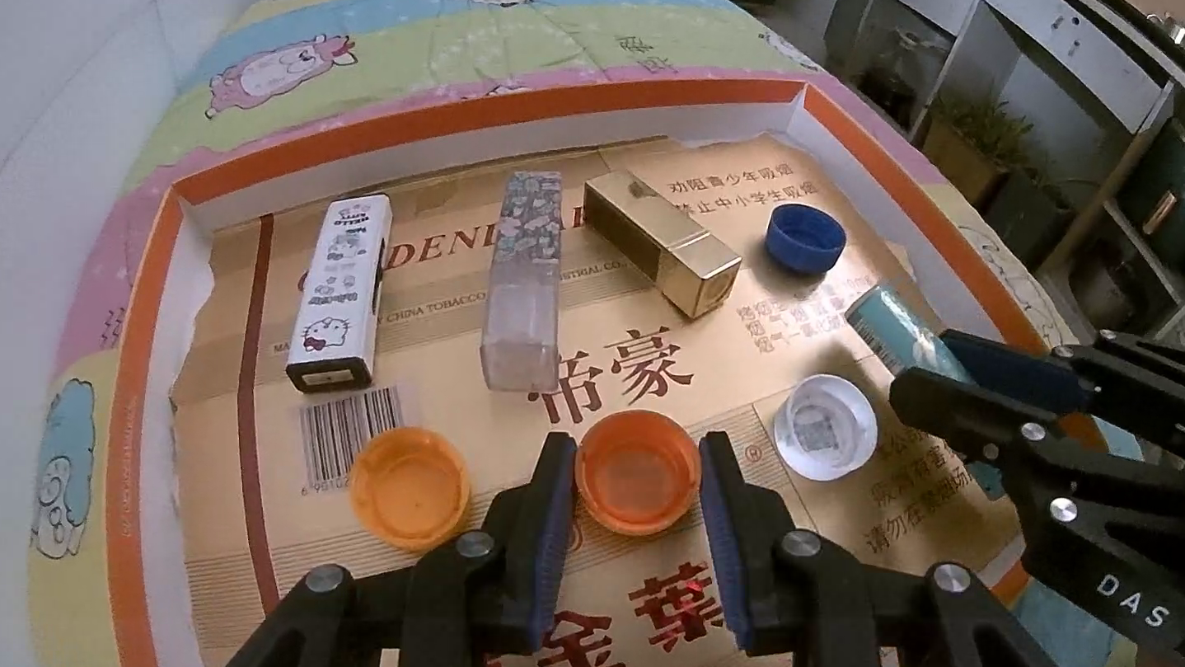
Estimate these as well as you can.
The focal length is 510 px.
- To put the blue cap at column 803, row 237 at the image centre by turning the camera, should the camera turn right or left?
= right
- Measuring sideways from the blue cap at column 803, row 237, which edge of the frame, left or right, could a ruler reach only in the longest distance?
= left
